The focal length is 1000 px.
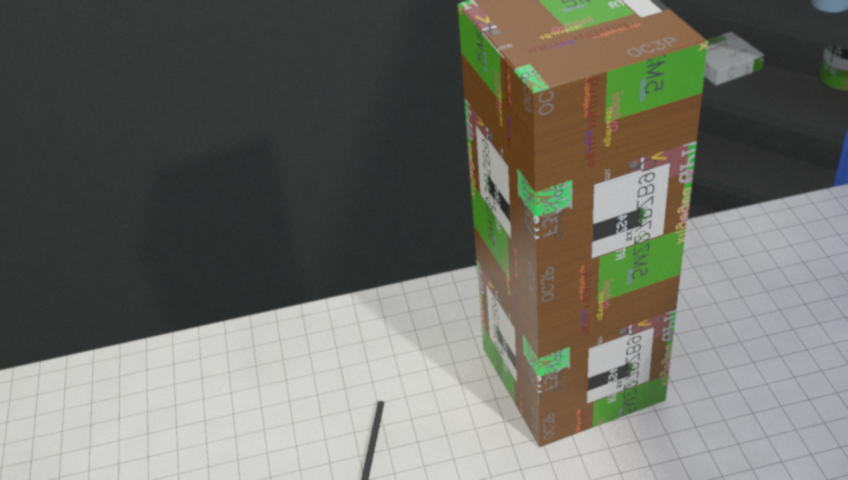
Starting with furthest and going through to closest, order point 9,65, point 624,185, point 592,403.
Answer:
point 9,65 > point 592,403 > point 624,185

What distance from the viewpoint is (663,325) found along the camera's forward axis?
0.45m

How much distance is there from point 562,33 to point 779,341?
9.23 inches

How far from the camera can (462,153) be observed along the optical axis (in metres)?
0.93

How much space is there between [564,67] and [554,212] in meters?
0.06

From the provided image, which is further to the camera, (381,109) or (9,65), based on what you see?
(381,109)

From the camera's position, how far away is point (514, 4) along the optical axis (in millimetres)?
384

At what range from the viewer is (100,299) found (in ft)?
3.12

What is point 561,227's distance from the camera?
387 millimetres

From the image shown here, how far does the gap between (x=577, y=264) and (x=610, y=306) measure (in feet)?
0.12

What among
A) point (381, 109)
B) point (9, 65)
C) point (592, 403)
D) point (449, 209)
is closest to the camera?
point (592, 403)

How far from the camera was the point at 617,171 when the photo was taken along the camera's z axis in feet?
1.24

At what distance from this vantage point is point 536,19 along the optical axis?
37.4cm

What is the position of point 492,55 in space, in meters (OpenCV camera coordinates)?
(0.025, -0.068, 0.369)

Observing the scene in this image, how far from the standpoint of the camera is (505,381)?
500 millimetres

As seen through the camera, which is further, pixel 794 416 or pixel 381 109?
pixel 381 109

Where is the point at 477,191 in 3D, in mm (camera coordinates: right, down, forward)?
(24, -22, 444)

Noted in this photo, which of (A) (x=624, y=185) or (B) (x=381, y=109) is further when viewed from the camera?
(B) (x=381, y=109)

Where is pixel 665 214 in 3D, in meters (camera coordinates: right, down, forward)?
(0.098, -0.010, 0.404)

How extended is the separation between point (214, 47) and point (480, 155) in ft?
1.47

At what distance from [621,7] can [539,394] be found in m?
0.17

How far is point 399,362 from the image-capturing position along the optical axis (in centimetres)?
52.4

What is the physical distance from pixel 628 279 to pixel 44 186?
0.60 meters
